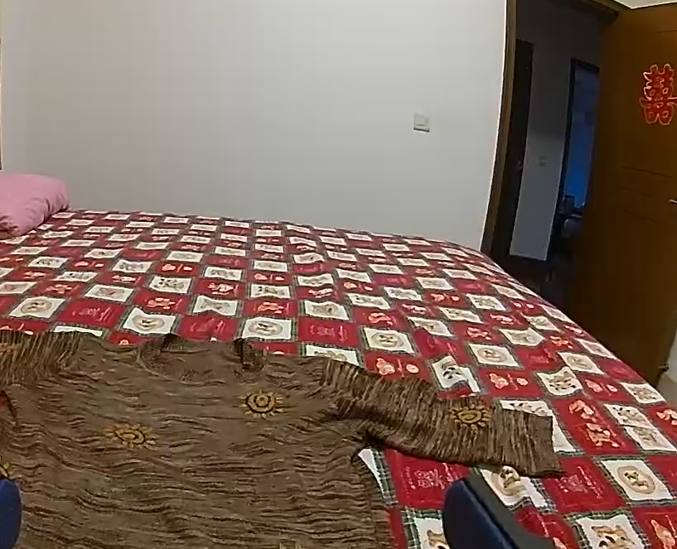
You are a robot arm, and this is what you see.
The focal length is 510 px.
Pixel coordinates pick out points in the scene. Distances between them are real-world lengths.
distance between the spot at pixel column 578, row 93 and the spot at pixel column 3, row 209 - 4.74 m
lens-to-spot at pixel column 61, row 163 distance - 2.19 m
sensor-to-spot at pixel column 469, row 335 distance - 0.90 m
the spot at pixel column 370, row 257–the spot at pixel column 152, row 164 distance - 1.42 m
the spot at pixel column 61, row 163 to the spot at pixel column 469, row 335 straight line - 2.14 m
